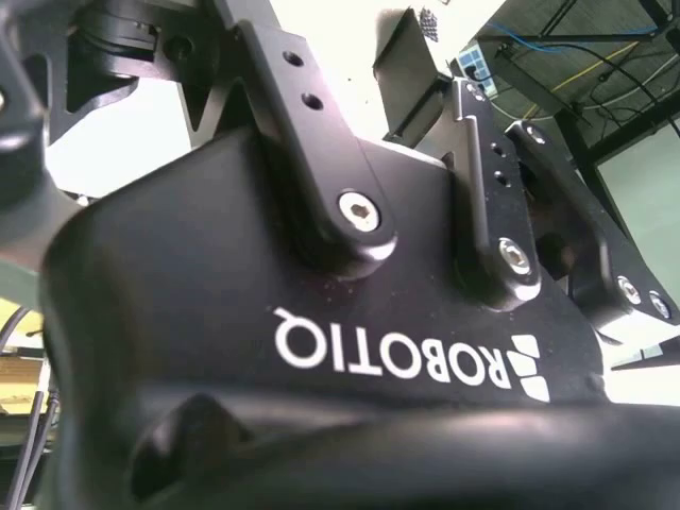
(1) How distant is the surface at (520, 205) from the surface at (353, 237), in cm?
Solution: 5.5
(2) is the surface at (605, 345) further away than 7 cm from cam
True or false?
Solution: True.
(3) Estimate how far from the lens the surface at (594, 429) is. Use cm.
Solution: 6.8
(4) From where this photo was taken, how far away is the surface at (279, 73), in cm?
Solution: 8.8
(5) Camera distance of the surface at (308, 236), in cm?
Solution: 7.3
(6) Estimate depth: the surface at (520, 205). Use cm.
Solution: 10.4
